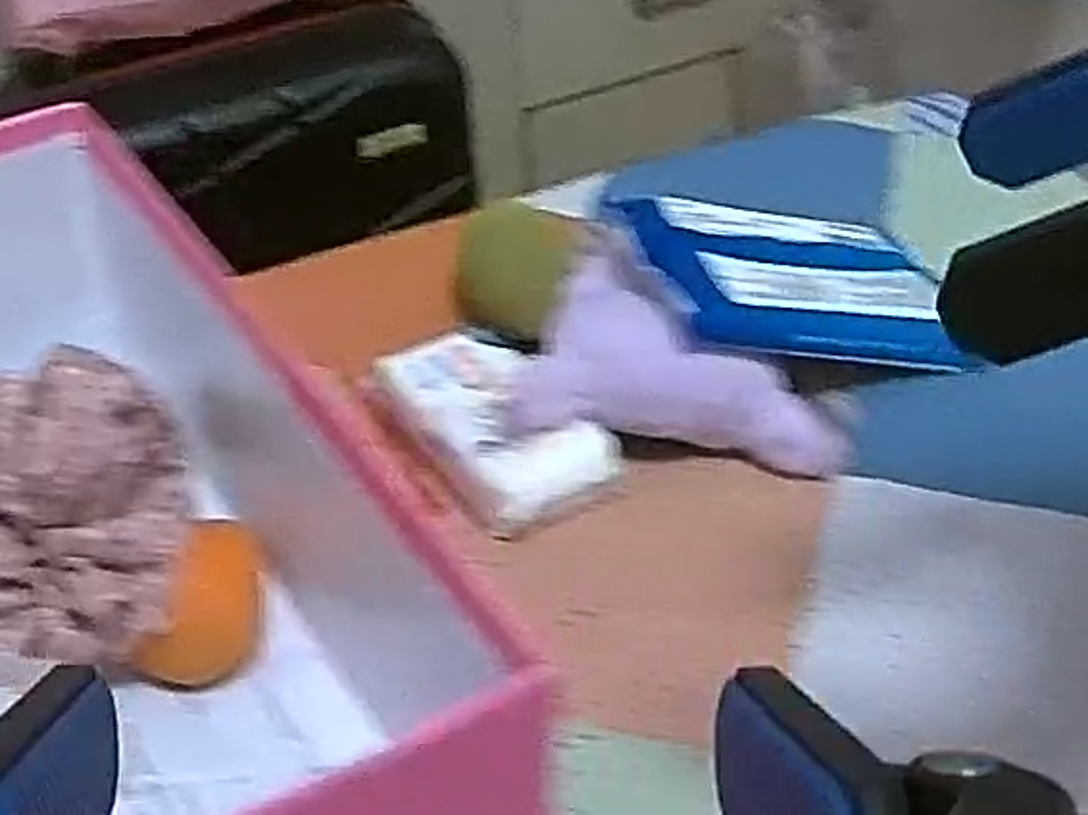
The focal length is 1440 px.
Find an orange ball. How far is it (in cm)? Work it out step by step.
Location: (202, 625)
Edges: (178, 690), (252, 534)
Size in pixels = sqrt((252 - 178)**2 + (690 - 534)**2) = 173 px
Real size ~ 4.7 cm
Depth = focal length * real size / size in pixels = 1440 * 4.7 / 173 = 39.1 cm
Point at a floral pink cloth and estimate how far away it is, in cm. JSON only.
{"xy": [0, 518], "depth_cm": 36.4}
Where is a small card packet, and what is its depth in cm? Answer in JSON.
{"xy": [485, 439], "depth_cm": 43.8}
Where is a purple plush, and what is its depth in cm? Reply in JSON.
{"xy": [673, 395], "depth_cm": 43.4}
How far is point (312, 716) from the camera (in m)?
0.375
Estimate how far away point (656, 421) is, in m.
0.438
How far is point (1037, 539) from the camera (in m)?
0.406
